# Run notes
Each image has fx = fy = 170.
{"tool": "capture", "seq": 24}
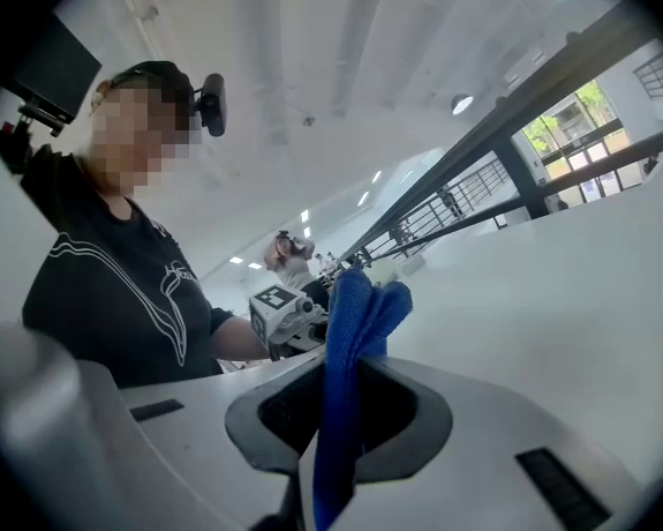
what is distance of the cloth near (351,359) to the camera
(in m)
Around 0.09 meters.
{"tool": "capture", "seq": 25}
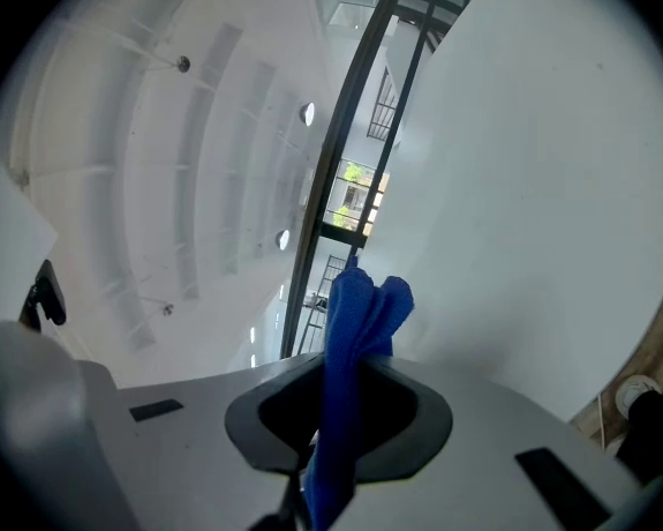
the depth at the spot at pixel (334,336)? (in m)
0.09 meters or so.
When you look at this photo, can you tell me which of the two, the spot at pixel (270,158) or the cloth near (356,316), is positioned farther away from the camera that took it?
Looks like the spot at pixel (270,158).
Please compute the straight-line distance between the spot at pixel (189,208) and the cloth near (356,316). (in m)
They're about 4.00 meters apart.
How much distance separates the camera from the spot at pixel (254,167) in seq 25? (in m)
4.05 meters from the camera.
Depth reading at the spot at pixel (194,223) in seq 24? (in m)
Roughly 3.10 meters.
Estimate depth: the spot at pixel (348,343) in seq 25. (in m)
Depth: 0.09 meters.
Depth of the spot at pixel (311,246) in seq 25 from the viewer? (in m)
I'd estimate 0.77 meters.
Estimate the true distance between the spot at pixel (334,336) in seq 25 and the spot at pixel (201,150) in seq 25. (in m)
Estimated: 4.08 meters.
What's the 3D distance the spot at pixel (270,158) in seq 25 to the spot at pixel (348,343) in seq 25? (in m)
Approximately 5.60 meters.
